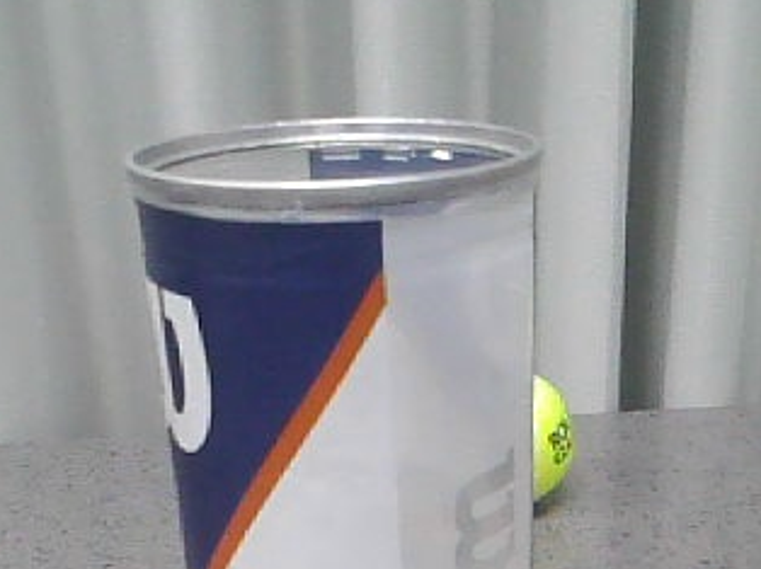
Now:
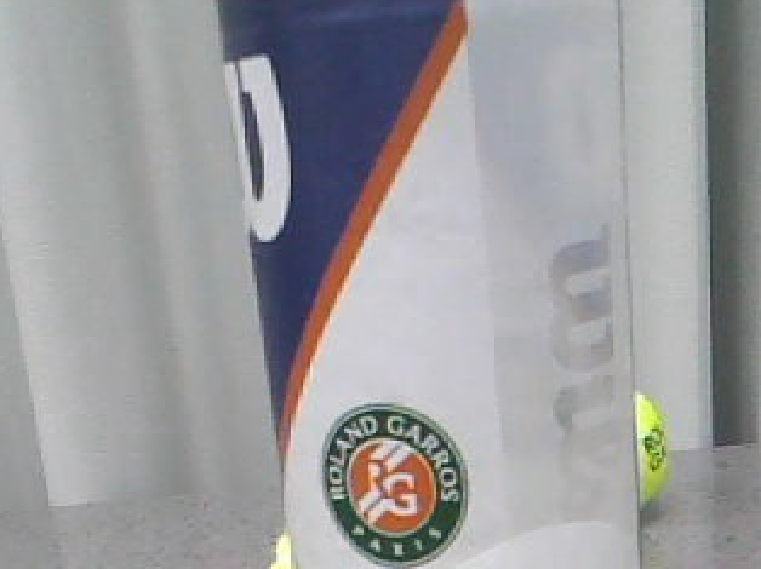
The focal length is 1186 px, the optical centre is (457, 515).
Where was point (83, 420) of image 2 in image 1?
out of view
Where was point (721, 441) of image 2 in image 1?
[626, 406]
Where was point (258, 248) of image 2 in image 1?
[178, 454]
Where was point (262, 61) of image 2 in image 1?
[185, 301]
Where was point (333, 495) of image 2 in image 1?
out of view
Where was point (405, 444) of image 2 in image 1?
out of view
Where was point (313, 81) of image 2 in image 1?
[235, 333]
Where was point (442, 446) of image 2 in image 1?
out of view
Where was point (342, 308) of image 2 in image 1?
[258, 529]
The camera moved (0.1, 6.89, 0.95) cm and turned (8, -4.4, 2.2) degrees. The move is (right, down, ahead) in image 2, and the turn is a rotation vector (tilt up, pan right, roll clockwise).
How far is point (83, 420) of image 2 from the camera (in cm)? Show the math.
In image 1: out of view, so can't triangulate
Estimated depth ~ 64.8 cm
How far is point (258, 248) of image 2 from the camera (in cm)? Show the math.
In image 1: (178, 454)
Lens distortion: small
With the camera's turn undone = (178, 454) rotated by (-8, 4.4, -2.2) degrees = (273, 629)
Parallax in y = 629 - 248 = 381 px
Pixels from centre = 629 - 515 = 114 px
Depth = (focal length * move down - pixels from centre * move ahead) / parallax = (1186 * 6.89 - 114 * 0.95) / 381 = (8171.54 - 108.3) / 381 = 8063.24 / 381 = 21.2 cm
